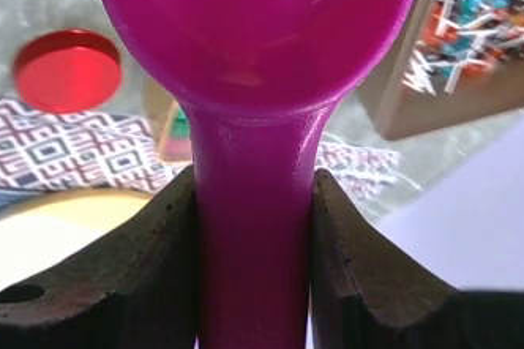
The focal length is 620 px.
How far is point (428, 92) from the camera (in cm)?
50.1
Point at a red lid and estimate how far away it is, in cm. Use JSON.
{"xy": [68, 71], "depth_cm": 36.5}
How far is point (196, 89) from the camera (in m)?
0.105
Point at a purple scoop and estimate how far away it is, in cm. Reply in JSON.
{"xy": [258, 62], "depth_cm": 10.5}
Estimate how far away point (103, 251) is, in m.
0.091
